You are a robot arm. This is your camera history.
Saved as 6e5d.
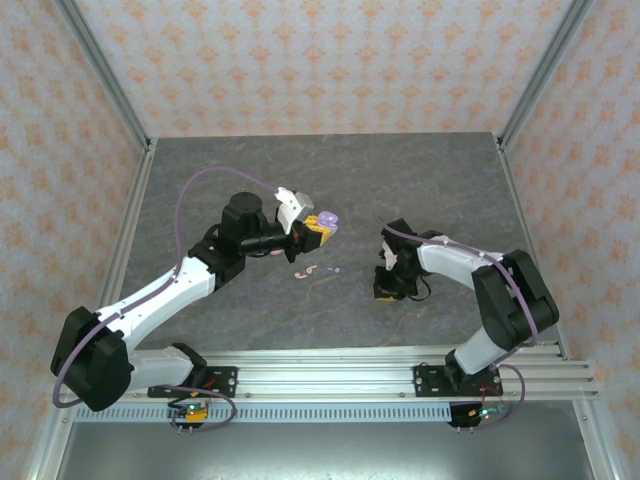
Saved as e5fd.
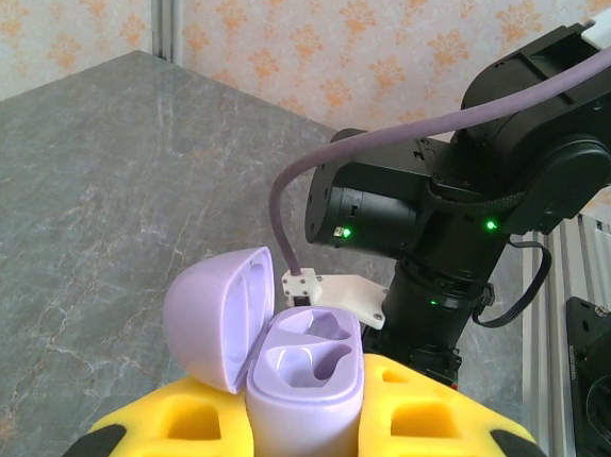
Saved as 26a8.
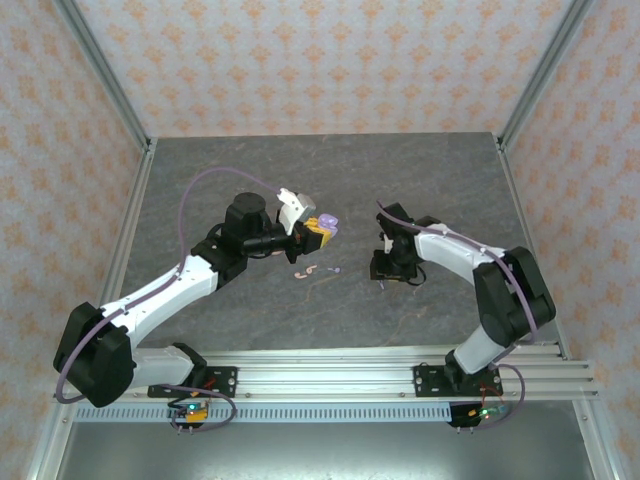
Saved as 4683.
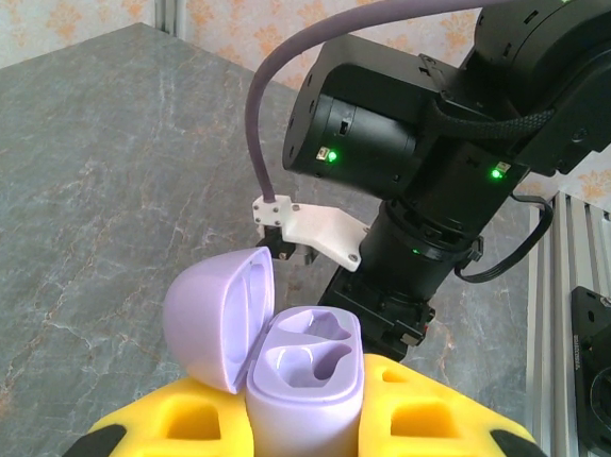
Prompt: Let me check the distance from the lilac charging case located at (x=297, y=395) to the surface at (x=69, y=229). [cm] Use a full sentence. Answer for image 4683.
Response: The lilac charging case located at (x=297, y=395) and the surface at (x=69, y=229) sit about 38.6 cm from each other.

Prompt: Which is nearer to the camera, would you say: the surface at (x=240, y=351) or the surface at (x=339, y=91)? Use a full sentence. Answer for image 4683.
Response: Of the surface at (x=240, y=351) and the surface at (x=339, y=91), the shallower in depth is the surface at (x=240, y=351).

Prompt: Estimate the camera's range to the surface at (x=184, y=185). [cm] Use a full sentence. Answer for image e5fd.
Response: The scene depth at the surface at (x=184, y=185) is 50.1 cm.

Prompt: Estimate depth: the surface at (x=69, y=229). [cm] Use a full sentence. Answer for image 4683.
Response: The distance from the camera to the surface at (x=69, y=229) is 38.2 cm.

